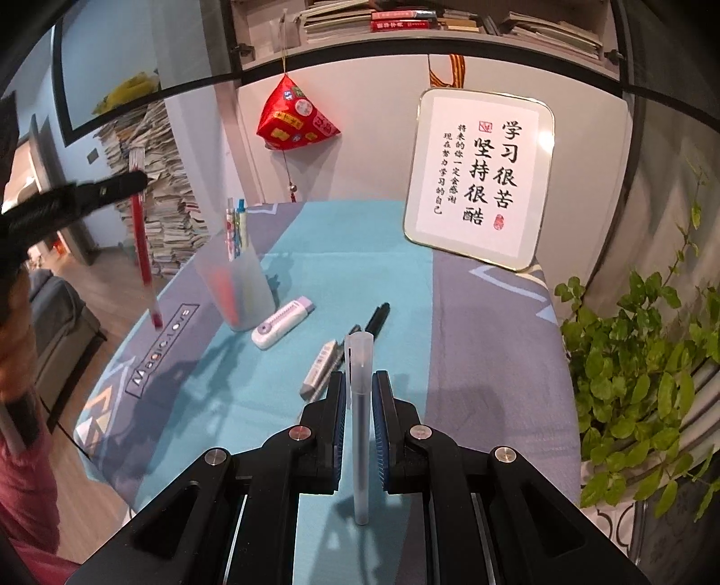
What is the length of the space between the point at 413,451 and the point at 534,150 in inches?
14.53

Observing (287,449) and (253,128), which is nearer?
(287,449)

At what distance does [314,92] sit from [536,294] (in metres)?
0.655

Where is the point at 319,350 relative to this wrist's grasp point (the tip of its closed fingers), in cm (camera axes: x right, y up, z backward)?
(-4.0, -0.8, -15.0)

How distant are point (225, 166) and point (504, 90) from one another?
2.523 ft

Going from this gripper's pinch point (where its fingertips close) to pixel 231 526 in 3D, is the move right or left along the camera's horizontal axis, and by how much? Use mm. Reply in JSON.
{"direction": "left", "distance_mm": 35}

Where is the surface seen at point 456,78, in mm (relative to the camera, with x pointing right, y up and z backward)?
(216, 501, -422)

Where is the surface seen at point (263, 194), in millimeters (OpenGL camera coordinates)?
(-298, 361, -797)

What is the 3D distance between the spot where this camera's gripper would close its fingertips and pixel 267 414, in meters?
0.145

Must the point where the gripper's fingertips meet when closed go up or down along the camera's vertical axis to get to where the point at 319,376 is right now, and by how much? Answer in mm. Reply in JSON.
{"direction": "down", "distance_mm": 25}

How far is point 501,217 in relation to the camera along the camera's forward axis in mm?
314

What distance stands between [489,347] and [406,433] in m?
0.212

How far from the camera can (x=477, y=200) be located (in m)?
0.324

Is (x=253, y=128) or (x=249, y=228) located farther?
(x=253, y=128)

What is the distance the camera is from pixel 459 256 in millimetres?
359

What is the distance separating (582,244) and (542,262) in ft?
0.487

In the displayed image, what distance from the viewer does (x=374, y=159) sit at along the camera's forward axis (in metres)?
0.636

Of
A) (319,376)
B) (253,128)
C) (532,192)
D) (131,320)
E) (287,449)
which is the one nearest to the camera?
(287,449)

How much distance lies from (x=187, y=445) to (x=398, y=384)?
0.215 m

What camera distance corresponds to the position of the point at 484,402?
0.216m

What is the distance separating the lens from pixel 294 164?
698 millimetres

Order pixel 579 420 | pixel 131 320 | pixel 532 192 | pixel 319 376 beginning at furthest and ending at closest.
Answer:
pixel 131 320 → pixel 579 420 → pixel 532 192 → pixel 319 376

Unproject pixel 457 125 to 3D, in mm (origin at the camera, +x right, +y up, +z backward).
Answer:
(136, 248, -301)

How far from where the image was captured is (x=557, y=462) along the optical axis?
0.160 m

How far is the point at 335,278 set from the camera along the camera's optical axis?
35.7 centimetres

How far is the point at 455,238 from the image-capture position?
14.03 inches

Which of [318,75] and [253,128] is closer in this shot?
[318,75]
